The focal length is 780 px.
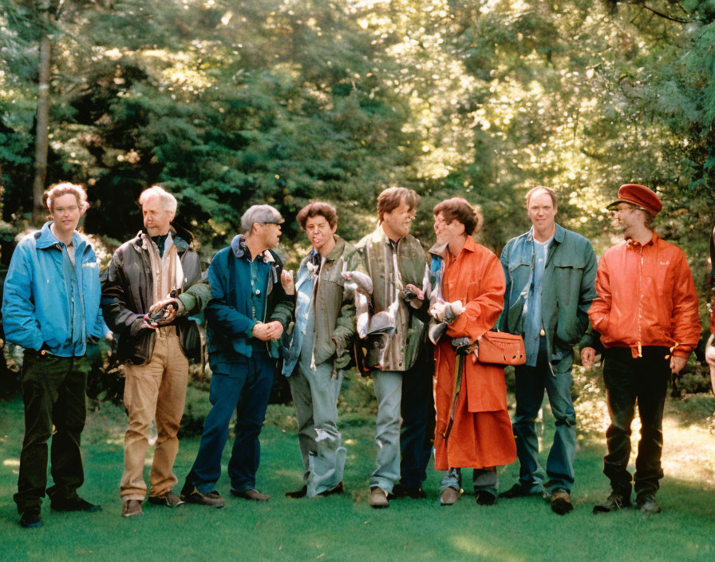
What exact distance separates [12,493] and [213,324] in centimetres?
198

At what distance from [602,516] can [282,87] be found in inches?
299

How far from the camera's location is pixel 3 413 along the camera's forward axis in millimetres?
9867

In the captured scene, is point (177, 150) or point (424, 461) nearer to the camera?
point (424, 461)

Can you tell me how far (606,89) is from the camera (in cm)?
791

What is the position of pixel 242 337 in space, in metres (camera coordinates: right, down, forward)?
(-0.77, 0.38, 5.20)

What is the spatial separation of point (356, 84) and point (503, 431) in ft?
25.5

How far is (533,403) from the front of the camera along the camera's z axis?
5430 millimetres

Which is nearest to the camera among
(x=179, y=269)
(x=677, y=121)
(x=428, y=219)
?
(x=179, y=269)

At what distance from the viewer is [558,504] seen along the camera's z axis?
193 inches

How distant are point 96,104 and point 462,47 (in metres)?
7.78

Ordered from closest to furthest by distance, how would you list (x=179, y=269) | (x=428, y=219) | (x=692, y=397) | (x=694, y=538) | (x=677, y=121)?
(x=694, y=538), (x=179, y=269), (x=677, y=121), (x=692, y=397), (x=428, y=219)

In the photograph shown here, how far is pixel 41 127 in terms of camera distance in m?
9.94

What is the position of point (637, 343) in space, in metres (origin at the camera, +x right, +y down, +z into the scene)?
(1.74, 0.39, 4.82)

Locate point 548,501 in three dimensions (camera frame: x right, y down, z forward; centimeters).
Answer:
(127, 147, 516)

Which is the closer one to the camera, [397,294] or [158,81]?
[397,294]

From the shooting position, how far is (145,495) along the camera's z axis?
16.7 ft

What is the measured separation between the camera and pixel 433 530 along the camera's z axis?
4559mm

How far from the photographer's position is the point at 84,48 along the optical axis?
32.9 ft

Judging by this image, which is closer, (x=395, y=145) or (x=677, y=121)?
(x=677, y=121)

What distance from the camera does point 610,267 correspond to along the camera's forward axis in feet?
16.6

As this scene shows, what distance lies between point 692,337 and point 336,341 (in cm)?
226

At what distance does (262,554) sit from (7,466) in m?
3.71
